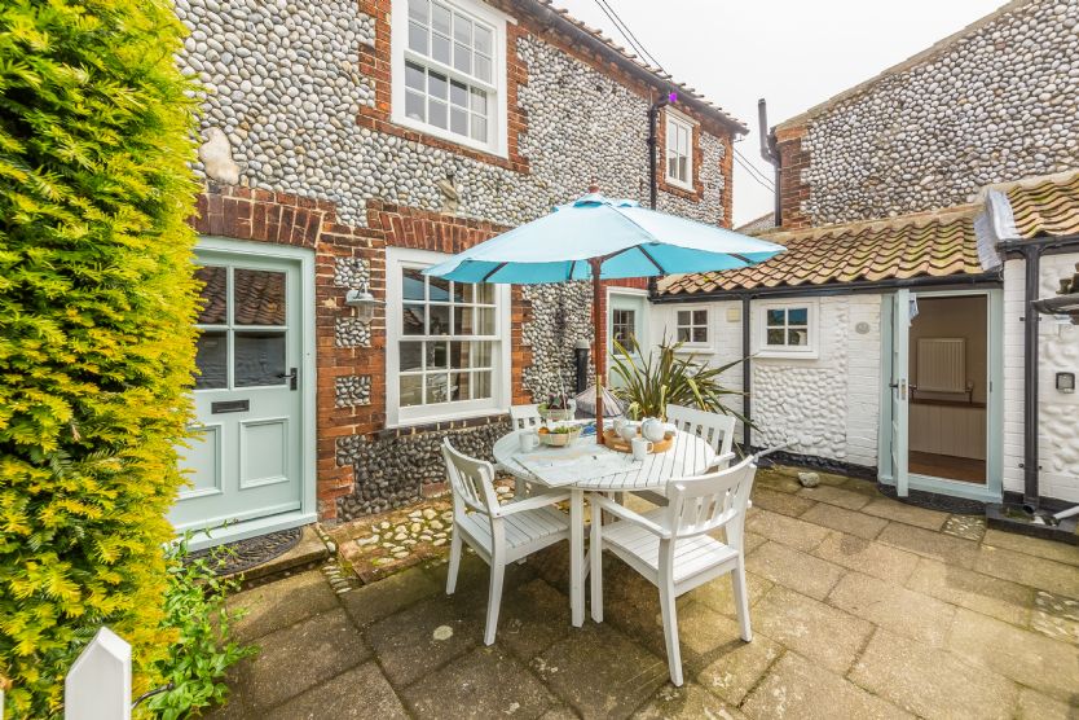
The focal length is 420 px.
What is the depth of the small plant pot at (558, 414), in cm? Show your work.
Endpoints: (540, 414), (573, 414)
Real size ≈ 27.2 cm
Apparent size = 573 - 540 = 33 px
Distance from the camera = focal length * real size / apparent size = 420 * 27.2 / 33 = 346.2 cm
